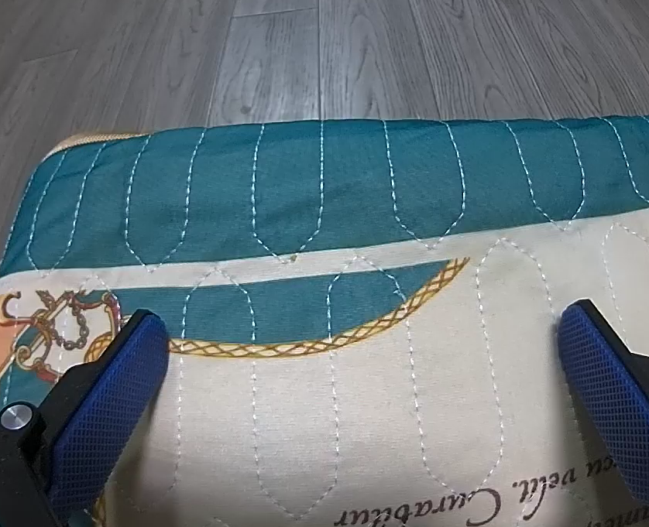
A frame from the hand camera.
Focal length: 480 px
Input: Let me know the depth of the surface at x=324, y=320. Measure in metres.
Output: Approximately 0.116 metres.
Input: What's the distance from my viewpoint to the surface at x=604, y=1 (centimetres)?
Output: That's 51.7 centimetres.
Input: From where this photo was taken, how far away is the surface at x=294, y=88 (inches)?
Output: It's 19.1 inches away.
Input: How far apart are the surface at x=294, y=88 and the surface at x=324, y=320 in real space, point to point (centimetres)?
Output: Roughly 42.0 centimetres in a straight line.
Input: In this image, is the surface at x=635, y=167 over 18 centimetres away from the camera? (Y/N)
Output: N
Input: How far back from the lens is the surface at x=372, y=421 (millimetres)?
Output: Roughly 106 millimetres from the viewpoint.
